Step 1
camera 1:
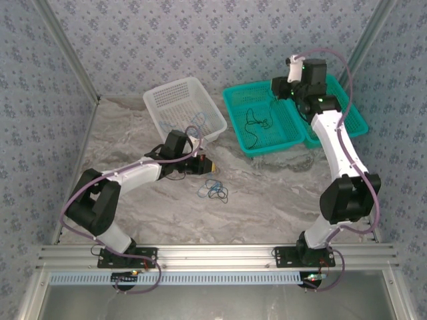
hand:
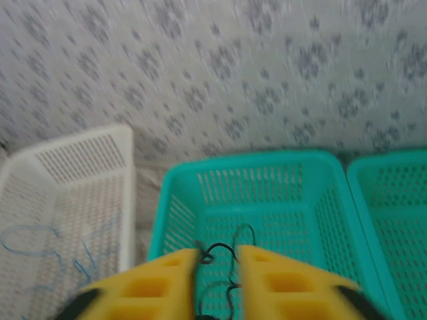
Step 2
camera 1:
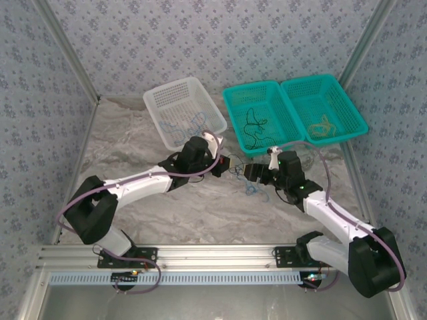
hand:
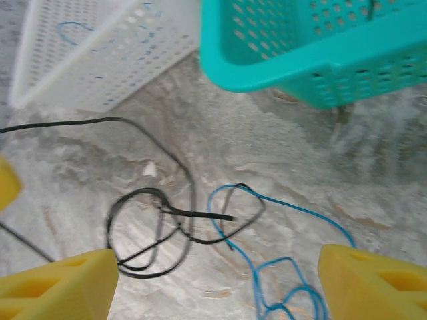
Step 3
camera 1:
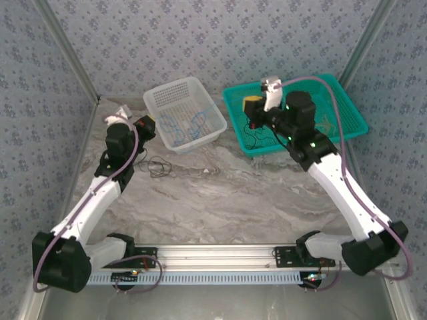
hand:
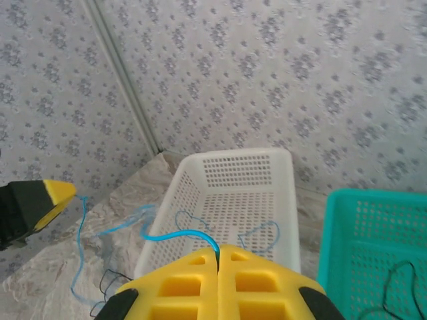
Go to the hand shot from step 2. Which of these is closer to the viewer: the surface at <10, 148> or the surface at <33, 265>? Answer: surface at <33, 265>
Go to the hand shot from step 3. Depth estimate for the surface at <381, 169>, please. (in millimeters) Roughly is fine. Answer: 497
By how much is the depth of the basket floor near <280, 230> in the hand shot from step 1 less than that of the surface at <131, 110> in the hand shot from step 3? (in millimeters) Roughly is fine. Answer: 428
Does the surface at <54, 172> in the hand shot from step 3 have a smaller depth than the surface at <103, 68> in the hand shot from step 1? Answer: No
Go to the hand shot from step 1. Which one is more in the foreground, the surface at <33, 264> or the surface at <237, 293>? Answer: surface at <237, 293>
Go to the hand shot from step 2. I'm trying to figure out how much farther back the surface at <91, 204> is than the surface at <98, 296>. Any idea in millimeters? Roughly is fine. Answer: 252
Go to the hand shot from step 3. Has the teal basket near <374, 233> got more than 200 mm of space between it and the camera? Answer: Yes
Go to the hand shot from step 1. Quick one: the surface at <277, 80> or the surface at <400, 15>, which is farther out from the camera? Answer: surface at <277, 80>
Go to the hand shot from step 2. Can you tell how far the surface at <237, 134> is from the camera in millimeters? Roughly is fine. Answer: 242
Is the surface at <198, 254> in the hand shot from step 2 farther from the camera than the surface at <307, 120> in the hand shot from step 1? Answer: No
